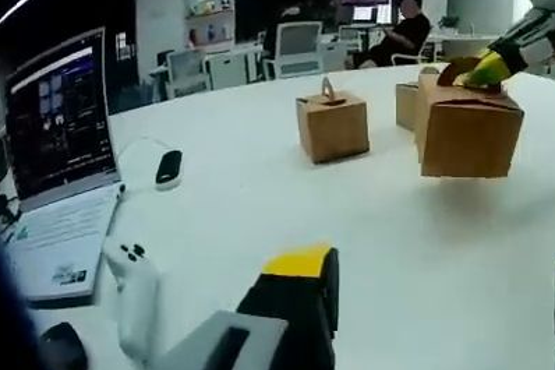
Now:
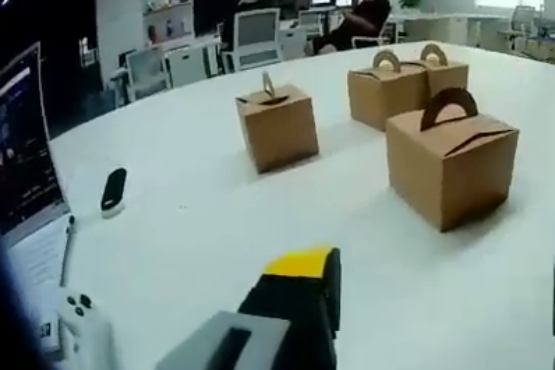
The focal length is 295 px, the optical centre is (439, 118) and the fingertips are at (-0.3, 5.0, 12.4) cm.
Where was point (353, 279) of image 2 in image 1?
[384, 269]
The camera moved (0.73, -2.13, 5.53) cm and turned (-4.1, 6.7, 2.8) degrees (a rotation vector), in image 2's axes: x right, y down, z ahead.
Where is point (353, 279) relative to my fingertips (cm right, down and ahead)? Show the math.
In image 1: (384, 269)
Lens distortion: too large to triangulate
Depth by eye ≈ 20.3 cm
Right of the camera ≈ -6.9 cm
Down from the camera ≈ 12.9 cm
Offset = (right, down, depth) - fingertips = (-6.9, 12.9, 20.3) - (-0.3, 5.0, 12.4) = (-6.6, 7.9, 7.9) cm
Would the fingertips close on that exact spot? no
